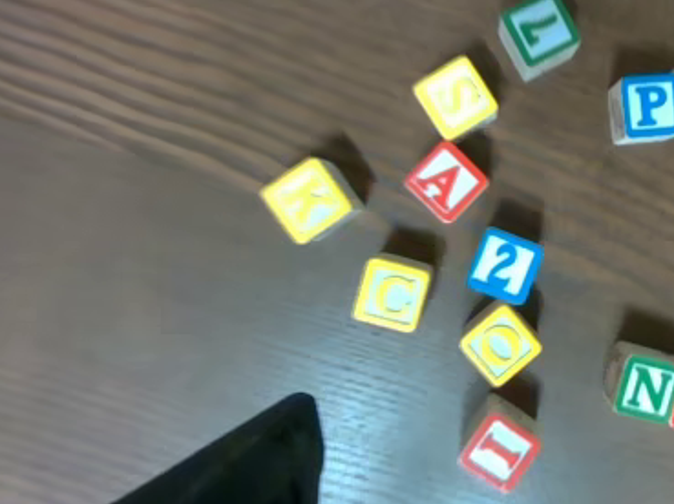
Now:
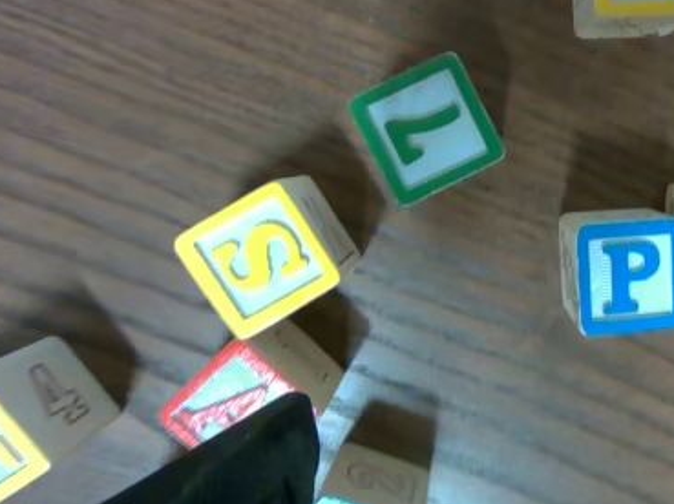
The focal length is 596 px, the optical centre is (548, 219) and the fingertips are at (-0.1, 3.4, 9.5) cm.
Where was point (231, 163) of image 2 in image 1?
[424, 63]
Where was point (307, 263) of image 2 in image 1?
[480, 99]
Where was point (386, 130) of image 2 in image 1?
[519, 27]
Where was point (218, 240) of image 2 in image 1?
[435, 87]
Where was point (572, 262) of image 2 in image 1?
[618, 103]
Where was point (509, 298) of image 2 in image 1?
[581, 139]
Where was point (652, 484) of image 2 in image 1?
out of view
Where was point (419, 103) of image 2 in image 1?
[536, 13]
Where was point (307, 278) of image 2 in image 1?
[480, 108]
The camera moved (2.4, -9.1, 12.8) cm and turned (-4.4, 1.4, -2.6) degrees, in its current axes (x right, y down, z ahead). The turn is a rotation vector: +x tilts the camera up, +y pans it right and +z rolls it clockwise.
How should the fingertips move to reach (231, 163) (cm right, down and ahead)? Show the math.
In image 1: (424, 63)
Lens distortion: small
With the camera's turn undone = (424, 63) rotated by (4.4, -1.4, 2.6) degrees = (414, 6)
Shift in x = 414 - 231 = 183 px
Pixels from centre = 414 - 548 = -134 px
Depth = (focal length * move right - pixels from centre * move ahead) / shift = (596 * 2.4 - (-134) * 12.8) / 183 = (1430.4 - (-1715.2)) / 183 = 3145.6 / 183 = 17.2 cm
Right of the camera ~ -9.3 cm
Down from the camera ~ -1.6 cm
From the fingertips = (right, down, depth) - fingertips = (-9.3, -1.6, 17.2) - (-0.1, 3.4, 9.5) = (-9.2, -5.0, 7.7) cm
Between the fingers? no
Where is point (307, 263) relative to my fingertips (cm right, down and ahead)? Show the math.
In image 1: (480, 99)
Lens distortion: small
With the camera's turn undone = (480, 99) rotated by (4.4, -1.4, 2.6) degrees = (470, 47)
Shift in y = 47 - 263 = -216 px
Pixels from centre = 47 - 219 = -172 px
Depth = (focal length * move down - pixels from centre * move ahead) / shift = (596 * (-9.1) - (-172) * 12.8) / (-216) = (-5423.6 - (-2201.6)) / (-216) = -3222 / (-216) = 14.9 cm
Right of the camera = (x - centre x) * depth / focal length = (307 - 548) * 14.9 / 596 = -6.0 cm
Down from the camera = (y - centre y) * depth / focal length = (263 - 219) * 14.9 / 596 = 1.1 cm
From the fingertips = (right, down, depth) - fingertips = (-6.0, 1.1, 14.9) - (-0.1, 3.4, 9.5) = (-5.9, -2.3, 5.4) cm
Between the fingers? no
